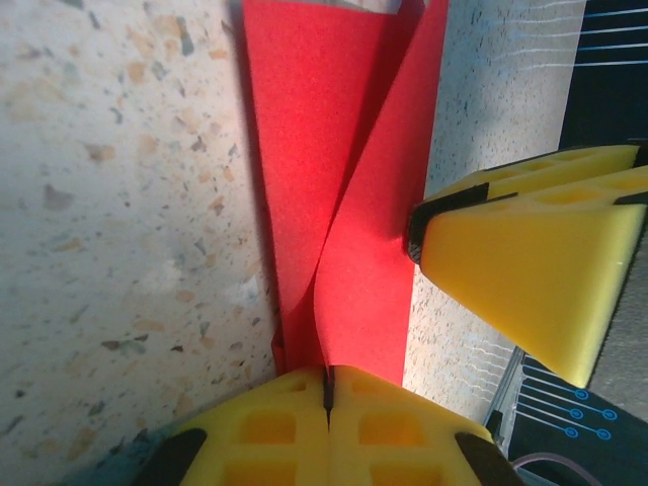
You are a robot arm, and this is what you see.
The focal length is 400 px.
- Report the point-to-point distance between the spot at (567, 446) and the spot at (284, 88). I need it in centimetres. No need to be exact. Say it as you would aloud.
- Seventy-eight centimetres
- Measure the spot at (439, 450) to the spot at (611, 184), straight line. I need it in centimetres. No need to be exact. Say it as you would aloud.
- Seven centimetres
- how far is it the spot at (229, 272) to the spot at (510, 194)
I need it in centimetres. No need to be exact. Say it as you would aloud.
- Seven centimetres
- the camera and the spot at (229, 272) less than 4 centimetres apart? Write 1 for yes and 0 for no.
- 0
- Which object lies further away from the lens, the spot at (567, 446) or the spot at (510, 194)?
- The spot at (567, 446)
